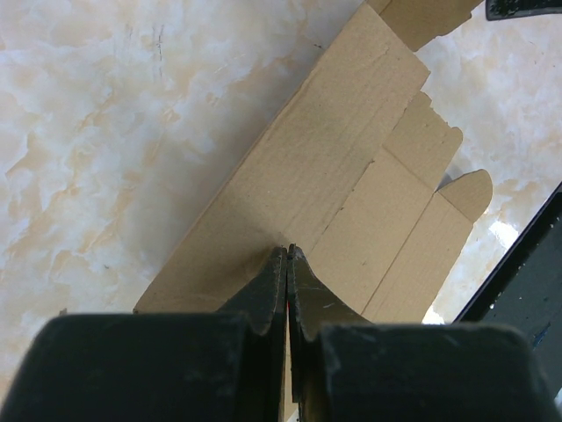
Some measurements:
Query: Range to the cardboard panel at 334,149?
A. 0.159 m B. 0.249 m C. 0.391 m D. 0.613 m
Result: A
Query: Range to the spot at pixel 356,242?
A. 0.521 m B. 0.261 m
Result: B
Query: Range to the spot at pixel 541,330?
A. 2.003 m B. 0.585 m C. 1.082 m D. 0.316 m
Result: D
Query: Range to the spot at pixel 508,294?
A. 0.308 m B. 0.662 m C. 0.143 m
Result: A
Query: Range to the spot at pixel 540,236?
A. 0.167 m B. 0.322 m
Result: B
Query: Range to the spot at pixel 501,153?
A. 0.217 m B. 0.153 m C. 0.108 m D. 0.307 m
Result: D
